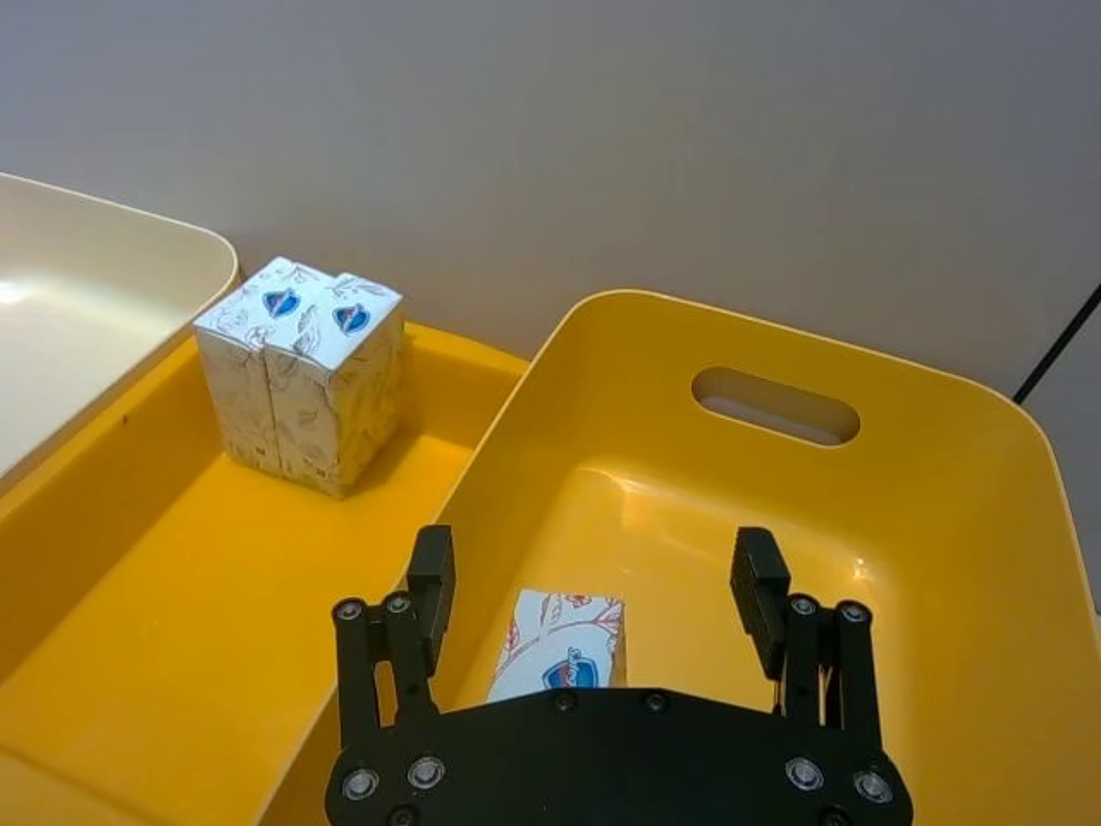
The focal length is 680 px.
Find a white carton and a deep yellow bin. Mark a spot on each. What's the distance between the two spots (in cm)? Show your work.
White carton: pixel (559, 646), depth ≈ 20.7 cm
Deep yellow bin: pixel (964, 518), depth ≈ 30.1 cm
Offset across the image ≈ 18.4 cm
Depth offset = 30.1 − 20.7 = 9.4 cm
Total distance = √(offset across the image² + depth offset²) = √(18.4² + 9.4²) = 20.7 cm
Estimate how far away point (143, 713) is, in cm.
27.9
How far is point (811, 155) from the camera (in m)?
0.25
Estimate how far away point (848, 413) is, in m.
0.32
